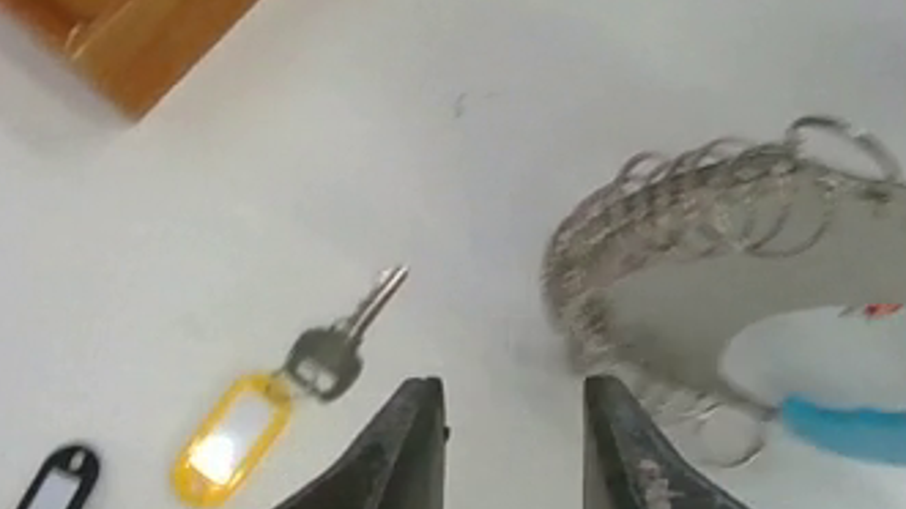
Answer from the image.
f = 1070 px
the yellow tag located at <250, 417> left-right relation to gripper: Left.
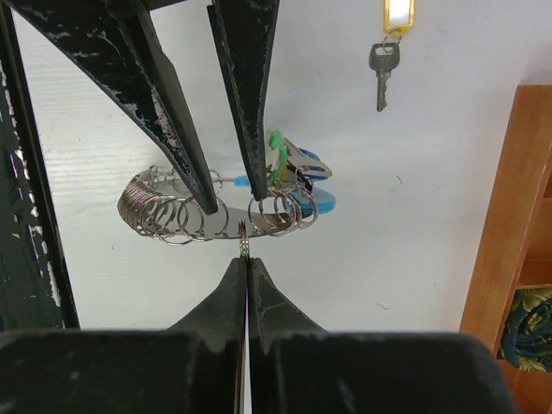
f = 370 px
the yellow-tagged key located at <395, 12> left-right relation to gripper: Right.
